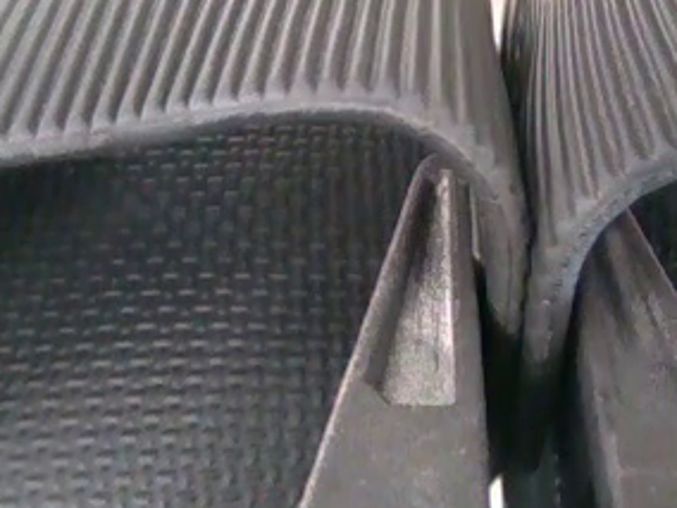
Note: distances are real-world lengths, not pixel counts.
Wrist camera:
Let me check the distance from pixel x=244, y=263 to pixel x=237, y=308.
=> 0.8 cm
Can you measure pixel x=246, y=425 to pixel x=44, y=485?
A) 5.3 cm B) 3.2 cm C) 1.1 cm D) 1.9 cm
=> B
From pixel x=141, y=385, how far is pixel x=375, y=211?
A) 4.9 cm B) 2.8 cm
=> A
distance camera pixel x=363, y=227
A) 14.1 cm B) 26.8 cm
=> A
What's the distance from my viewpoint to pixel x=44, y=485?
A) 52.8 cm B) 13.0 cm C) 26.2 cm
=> B
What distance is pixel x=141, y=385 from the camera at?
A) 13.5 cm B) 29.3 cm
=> A
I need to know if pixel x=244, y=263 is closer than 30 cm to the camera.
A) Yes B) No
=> A
